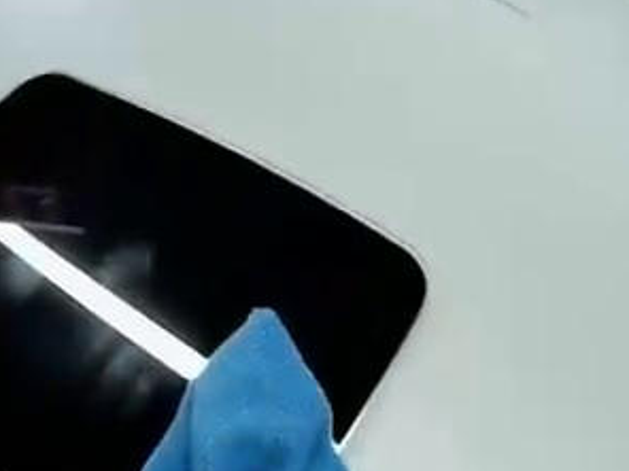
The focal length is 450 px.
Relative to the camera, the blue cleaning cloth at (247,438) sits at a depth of 97 mm.
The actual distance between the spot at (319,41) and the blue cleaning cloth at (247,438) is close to 227 mm.
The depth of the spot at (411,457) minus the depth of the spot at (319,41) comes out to -115 mm.
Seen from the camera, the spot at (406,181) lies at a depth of 201 mm.
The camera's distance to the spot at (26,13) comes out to 251 mm.
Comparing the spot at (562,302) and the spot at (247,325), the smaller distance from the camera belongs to the spot at (247,325).
